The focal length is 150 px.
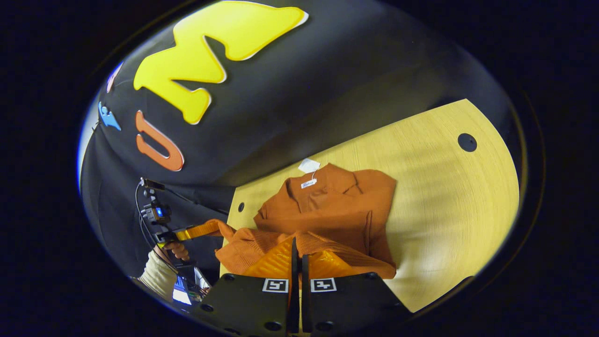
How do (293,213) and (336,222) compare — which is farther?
(293,213)

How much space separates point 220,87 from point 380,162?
0.397 metres

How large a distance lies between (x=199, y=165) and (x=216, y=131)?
0.757ft

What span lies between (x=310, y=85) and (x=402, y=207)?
0.315 meters

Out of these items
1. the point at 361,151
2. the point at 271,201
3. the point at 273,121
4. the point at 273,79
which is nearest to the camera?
the point at 273,79

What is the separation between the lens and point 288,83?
21.2 cm

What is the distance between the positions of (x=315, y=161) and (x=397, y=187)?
11.01 inches

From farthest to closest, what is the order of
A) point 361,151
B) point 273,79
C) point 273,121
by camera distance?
point 361,151
point 273,121
point 273,79

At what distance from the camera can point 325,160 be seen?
46.5cm

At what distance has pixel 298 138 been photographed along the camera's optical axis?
1.244 feet

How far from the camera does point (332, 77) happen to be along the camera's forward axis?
0.669 ft

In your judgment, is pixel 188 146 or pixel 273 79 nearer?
pixel 273 79

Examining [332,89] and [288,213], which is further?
[288,213]

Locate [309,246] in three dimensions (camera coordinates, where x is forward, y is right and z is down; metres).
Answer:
(0.114, 0.008, 0.072)

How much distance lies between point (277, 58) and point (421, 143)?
0.366 metres

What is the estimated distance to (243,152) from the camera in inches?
15.96

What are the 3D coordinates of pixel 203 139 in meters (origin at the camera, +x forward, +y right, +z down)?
(0.336, -0.261, -0.099)

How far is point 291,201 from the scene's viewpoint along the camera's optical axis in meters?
0.452

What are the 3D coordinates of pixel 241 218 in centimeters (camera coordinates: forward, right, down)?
(61.3, -26.7, 24.0)

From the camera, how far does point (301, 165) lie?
0.526 meters

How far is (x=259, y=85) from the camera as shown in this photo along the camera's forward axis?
21.3 centimetres

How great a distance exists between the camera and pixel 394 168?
11.88 inches

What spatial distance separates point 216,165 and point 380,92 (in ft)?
1.748
